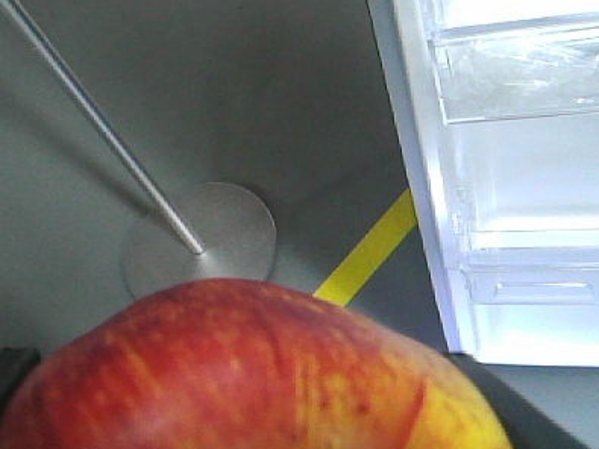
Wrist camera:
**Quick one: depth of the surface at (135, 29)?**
Around 168.7 centimeters.

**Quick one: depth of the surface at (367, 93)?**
Around 140.3 centimeters.

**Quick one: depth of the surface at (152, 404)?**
Around 8.3 centimeters.

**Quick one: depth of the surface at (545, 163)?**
Around 62.9 centimeters.

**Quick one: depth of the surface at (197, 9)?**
Around 166.2 centimeters.

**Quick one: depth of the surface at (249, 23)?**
Around 159.5 centimeters.

